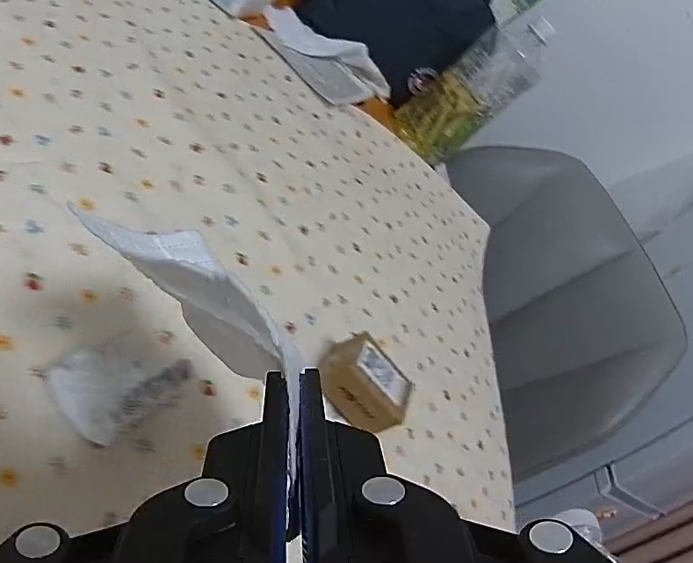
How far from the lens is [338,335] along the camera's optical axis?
1.052 ft

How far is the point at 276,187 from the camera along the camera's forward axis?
360 mm

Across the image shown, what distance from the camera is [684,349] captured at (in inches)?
25.47

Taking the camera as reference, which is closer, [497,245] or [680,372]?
[497,245]

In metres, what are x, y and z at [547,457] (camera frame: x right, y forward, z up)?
(0.249, 0.606, -0.215)

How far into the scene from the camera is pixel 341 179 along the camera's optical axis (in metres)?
0.44

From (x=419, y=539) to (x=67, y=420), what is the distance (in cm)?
14.9

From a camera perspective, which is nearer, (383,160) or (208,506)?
(208,506)

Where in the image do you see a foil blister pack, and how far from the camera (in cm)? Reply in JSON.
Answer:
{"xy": [120, 391], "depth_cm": 19.4}

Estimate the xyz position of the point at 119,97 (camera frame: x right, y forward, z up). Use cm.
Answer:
(-13.5, 28.9, 11.0)

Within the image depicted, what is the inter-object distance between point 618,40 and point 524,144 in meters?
0.31

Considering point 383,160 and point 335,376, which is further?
point 383,160

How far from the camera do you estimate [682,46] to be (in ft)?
2.98

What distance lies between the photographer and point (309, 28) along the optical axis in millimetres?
607

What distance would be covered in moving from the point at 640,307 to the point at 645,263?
0.298 feet

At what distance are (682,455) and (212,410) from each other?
1.09m

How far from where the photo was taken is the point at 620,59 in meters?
0.95

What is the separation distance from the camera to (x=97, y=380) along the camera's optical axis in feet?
0.62
